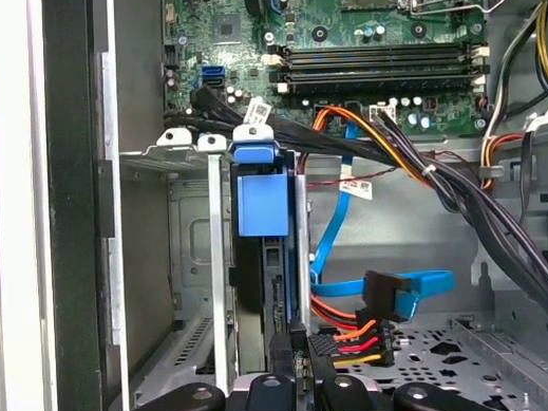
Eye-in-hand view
Question: distance camera the folded sheet-metal cage near 191,253
Answer: about 336 mm

Question: what is distance between the folded sheet-metal cage near 191,253 and the perforated metal floor near 445,358
Answer: about 197 mm

Question: Would you say the perforated metal floor near 445,358 is behind the disk near 260,200, depth-wise, from the camera's view? Write 1 for yes and 0 for no.
Answer: 1

Question: How far apart are the disk near 260,200 and point 390,376 in real space, point to point?
Answer: about 146 mm

Question: Would point 139,394 be more than 400 mm from the camera in this shot? Write 1 for yes and 0 for no.
Answer: 0

Question: Please tell me the depth of point 227,97 as seen from the camera.
Answer: about 313 mm

Question: How far are point 455,234 and point 227,97 from each other?
Answer: about 209 mm

Question: the camera and point 524,200 less than 500 mm apart? Write 1 for yes and 0 for no.
Answer: 1

